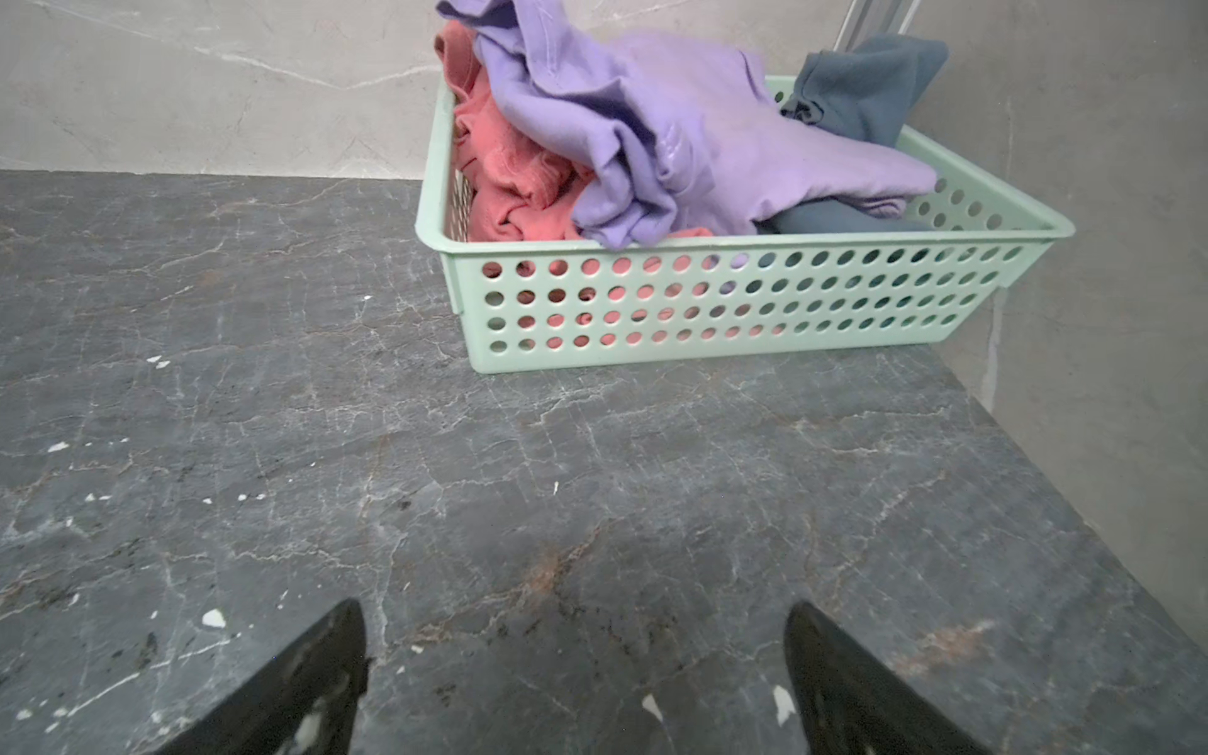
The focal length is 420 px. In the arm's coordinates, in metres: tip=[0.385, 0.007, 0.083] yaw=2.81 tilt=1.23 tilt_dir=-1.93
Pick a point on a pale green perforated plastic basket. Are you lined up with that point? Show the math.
Pale green perforated plastic basket: pixel (551, 302)
Where the gripper would land, going straight down: (557, 690)
Error right in the image: about -0.008 m
Error up in the image: about 0.137 m
Image right, in the arm's axes = (cos(yaw), sin(yaw)) = (cos(2.81), sin(2.81)) = (-0.946, 0.326)
Image up, in the arm's axes = (-sin(yaw), cos(yaw)) = (-0.326, -0.946)
Move = error right * image right + error up * image up = -0.008 * (-0.946, 0.326) + 0.137 * (-0.326, -0.946) = (-0.037, -0.132) m
Target = tip + move = (0.385, 0.007) + (-0.037, -0.132) = (0.348, -0.125) m
Distance to move = sqrt((-0.037)^2 + (-0.132)^2) = 0.137 m
Lined up (within 0.02 m)? 0.137 >= 0.02, so no
